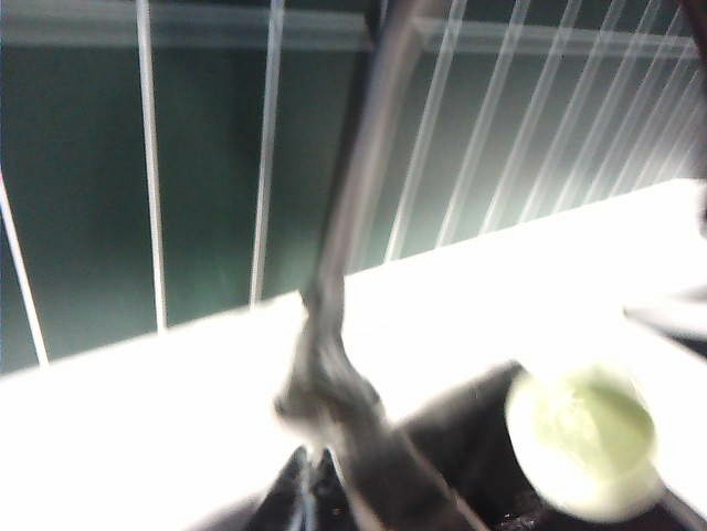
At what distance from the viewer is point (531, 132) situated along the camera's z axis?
21.47 inches

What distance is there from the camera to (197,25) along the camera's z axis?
0.284m

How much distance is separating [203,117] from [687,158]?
2.920 ft

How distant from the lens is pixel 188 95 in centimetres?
30.5

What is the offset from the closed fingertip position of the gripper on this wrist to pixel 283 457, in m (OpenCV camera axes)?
(-0.052, 0.109, 0.293)

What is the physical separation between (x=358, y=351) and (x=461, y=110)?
0.248m

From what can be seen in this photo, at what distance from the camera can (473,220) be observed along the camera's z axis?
1.897 ft

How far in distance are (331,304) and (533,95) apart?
0.319 m

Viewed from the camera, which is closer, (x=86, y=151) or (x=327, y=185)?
(x=86, y=151)

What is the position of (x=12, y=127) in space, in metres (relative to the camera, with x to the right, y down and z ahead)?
(-0.182, -0.072, 0.261)

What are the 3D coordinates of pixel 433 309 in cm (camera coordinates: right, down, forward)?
(8.1, 4.9, 57.6)

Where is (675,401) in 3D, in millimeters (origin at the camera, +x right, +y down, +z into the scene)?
(327, 140, 527)

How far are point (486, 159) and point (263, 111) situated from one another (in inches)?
10.65

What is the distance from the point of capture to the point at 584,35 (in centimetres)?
50.2

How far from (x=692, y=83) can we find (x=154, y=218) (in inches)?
29.74

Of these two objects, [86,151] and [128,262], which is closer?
[86,151]

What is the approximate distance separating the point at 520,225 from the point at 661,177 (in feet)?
1.263

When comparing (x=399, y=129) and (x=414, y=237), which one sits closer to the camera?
(x=399, y=129)

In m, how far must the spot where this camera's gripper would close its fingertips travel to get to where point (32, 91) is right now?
0.263

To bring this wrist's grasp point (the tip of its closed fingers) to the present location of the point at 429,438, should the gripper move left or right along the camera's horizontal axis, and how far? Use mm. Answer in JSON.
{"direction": "right", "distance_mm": 70}

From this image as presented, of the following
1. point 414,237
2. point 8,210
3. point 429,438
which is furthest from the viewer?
point 414,237

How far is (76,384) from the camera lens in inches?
14.10

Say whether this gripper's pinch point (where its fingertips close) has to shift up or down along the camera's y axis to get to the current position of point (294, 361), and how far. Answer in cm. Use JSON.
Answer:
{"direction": "down", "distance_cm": 3.4}

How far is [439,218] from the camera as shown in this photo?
534 millimetres

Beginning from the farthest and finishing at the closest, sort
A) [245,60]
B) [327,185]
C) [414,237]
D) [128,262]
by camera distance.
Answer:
[414,237] > [327,185] > [128,262] > [245,60]

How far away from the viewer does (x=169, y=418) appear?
396 mm

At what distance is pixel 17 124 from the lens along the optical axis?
261 millimetres
